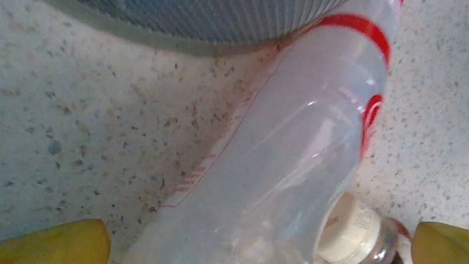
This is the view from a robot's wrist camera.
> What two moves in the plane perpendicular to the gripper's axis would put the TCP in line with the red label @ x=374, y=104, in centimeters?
You'd move 4.5 cm right and 2.5 cm up.
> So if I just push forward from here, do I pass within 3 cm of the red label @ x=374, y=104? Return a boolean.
false
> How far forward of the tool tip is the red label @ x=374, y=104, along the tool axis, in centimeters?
Something like 4.4 cm.
